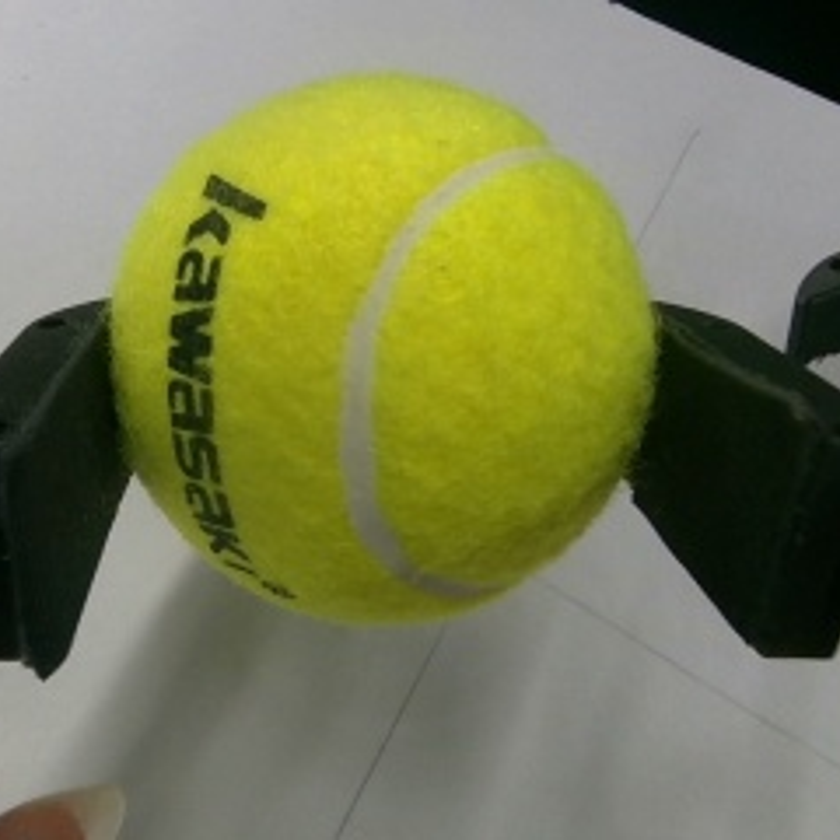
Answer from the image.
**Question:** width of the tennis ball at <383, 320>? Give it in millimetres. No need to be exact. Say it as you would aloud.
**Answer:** Fifty-four millimetres

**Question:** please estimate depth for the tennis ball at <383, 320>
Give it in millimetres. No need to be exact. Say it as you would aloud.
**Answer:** Sixty-four millimetres

